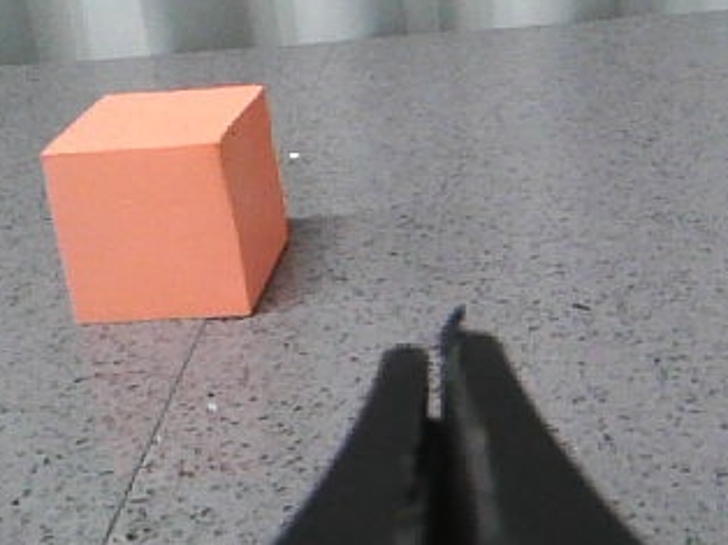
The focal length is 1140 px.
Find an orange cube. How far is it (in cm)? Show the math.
Pixel: (163, 179)
Endpoints: (53, 213), (282, 197)
Size in the image = √((282 − 53)² + (213 − 197)²) = 230 px
True size ≈ 8.2 cm
Depth = focal length × true size ÷ size in the image = 1140 × 8.2 ÷ 230 = 40.6 cm
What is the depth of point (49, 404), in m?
0.34
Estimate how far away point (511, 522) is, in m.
0.08
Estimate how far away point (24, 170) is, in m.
0.54
